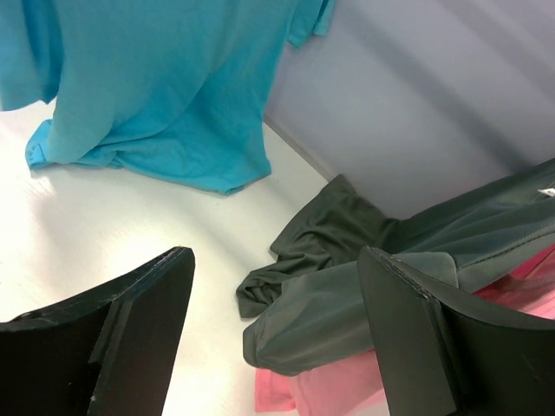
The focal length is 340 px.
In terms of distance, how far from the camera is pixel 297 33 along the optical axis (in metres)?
0.550

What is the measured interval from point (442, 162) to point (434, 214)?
3.55 inches

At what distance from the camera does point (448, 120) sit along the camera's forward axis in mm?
537

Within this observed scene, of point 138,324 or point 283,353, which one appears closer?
point 138,324

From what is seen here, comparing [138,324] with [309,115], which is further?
[309,115]

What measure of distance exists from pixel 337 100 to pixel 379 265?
0.555 metres

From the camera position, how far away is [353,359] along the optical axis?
313mm

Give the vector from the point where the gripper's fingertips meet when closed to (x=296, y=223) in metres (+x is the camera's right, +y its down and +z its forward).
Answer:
(0.039, 0.009, 0.463)

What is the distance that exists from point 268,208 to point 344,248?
157 millimetres

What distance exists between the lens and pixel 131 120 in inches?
20.08

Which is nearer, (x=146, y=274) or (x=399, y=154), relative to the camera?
(x=146, y=274)

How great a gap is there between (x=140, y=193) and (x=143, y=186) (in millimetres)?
13

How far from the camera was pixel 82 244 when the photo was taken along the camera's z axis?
45.9cm

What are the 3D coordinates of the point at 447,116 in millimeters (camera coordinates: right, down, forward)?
(272, -142, 535)

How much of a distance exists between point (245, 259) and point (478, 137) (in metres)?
0.411

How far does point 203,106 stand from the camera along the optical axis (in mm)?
604

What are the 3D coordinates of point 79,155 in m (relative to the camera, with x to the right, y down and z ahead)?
(-0.268, -0.070, 0.465)

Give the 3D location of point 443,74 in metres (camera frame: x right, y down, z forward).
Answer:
(0.252, -0.196, 0.504)

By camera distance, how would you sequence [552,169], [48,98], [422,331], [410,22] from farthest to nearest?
1. [410,22]
2. [552,169]
3. [48,98]
4. [422,331]

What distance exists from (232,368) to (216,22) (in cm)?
45.3

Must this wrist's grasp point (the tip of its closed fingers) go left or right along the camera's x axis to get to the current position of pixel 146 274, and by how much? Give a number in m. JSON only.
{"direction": "left", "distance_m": 0.040}

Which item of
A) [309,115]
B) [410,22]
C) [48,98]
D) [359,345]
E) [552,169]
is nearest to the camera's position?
[359,345]

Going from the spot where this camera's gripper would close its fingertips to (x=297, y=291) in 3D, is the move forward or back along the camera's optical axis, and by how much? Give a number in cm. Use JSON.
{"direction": "forward", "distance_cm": 15.2}

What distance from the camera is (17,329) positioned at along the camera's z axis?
5.1 cm

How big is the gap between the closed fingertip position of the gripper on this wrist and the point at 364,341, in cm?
12.2

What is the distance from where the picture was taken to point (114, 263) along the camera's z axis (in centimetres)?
46.5

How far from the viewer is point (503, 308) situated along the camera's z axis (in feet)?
0.258
